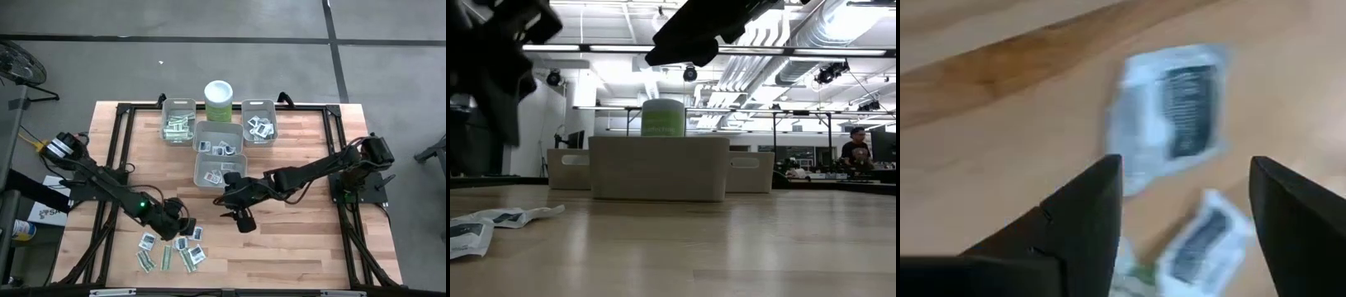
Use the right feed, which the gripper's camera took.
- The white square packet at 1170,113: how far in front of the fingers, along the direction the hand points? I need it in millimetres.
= 43
